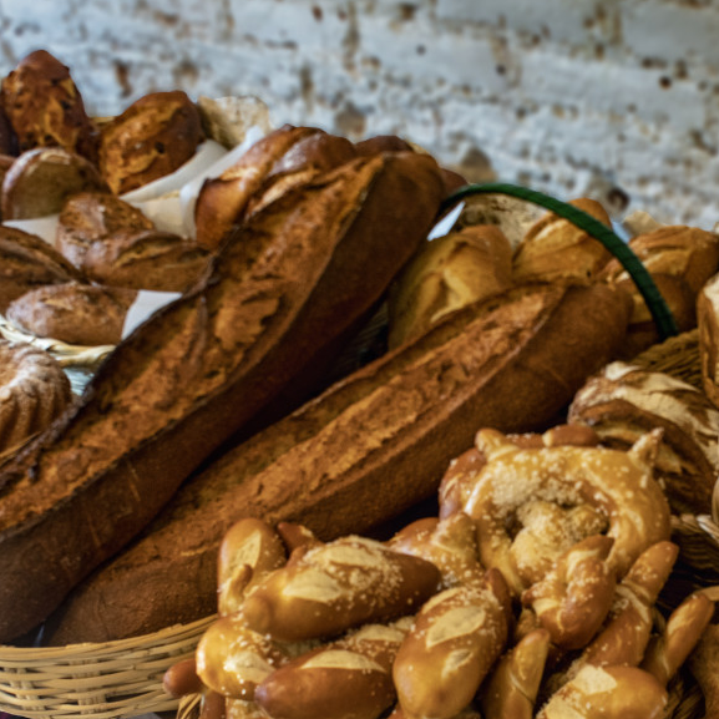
The direct distance between the crusty baguette seen at x=360, y=445 and the elongated bread roll seen at x=172, y=404 works out to 16.0cm.
Looking at the point at x=72, y=664 and the point at x=297, y=343, the one further back is the point at x=297, y=343.
As for the crusty baguette seen at x=360, y=445 and the point at x=365, y=656, the farther away is the crusty baguette seen at x=360, y=445.
By my estimate, the elongated bread roll seen at x=172, y=404 is 105.6cm from the camera.
From the viewpoint of this photo, the point at x=608, y=327 is 116.5cm away.
